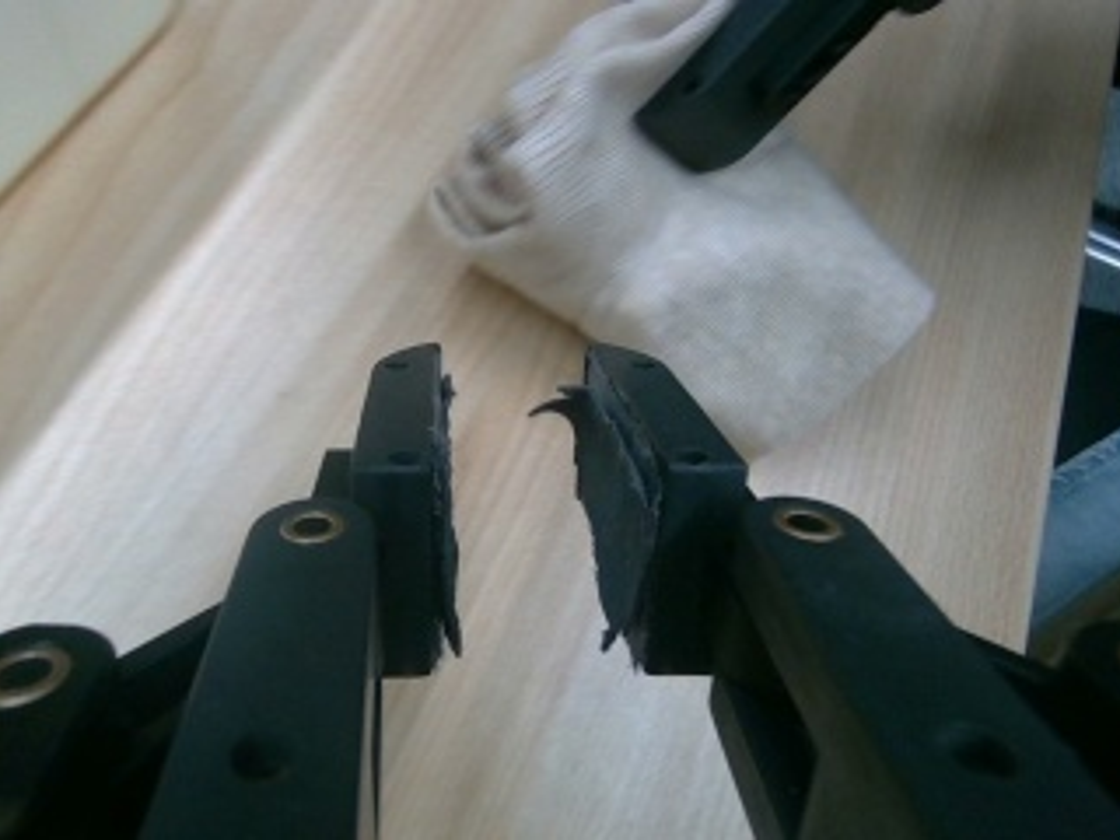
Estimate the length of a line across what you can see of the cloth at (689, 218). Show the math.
Physical size ≈ 9.1 cm
Edge pixels: (539, 68), (858, 388)
Size in pixels = √((858 − 539)² + (388 − 68)²) = 452 px
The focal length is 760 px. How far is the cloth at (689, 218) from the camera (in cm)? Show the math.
Distance from the camera = focal length × physical size / size in pixels = 760 × 9.1 / 452 = 15.3 cm
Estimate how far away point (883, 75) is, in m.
0.216
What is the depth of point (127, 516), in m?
0.149
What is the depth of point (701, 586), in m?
0.077
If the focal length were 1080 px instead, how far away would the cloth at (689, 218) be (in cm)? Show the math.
Distance from the camera = focal length × physical size / size in pixels = 1080 × 9.1 / 452 = 21.7 cm
